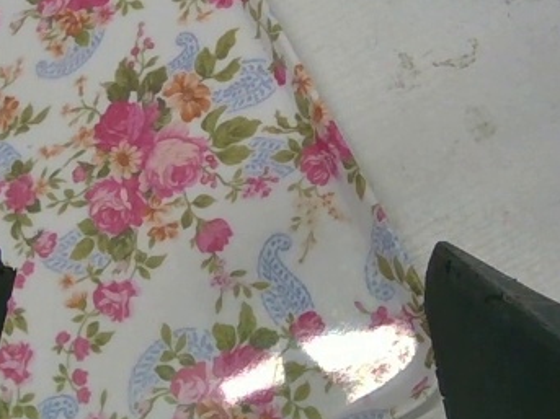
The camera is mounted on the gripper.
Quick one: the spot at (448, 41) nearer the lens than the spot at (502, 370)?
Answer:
No.
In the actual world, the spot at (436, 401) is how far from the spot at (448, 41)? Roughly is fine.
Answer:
141 millimeters.
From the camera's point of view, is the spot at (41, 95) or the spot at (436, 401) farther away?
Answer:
The spot at (41, 95).
